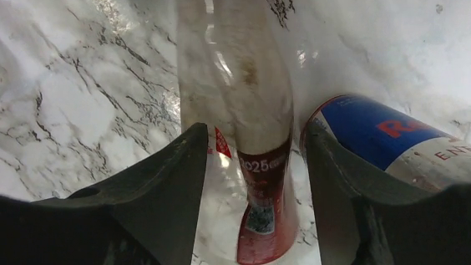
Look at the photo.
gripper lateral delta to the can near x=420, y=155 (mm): right by 57
